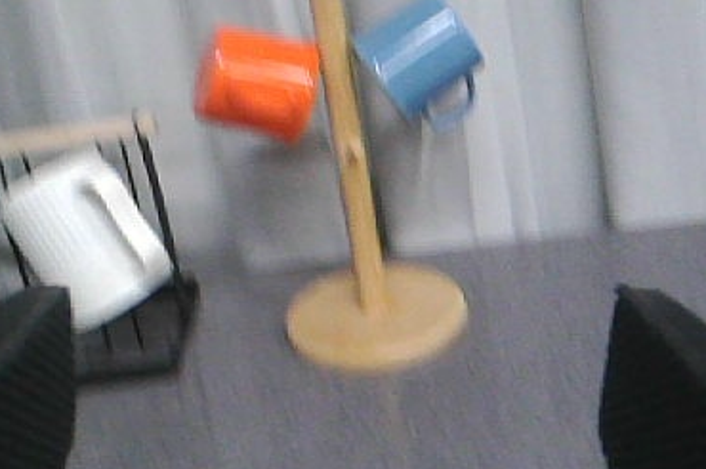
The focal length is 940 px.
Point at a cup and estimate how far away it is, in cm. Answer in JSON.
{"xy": [71, 216], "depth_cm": 63.7}
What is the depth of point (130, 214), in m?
0.64
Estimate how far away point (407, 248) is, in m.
0.80
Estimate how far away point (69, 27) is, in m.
0.78
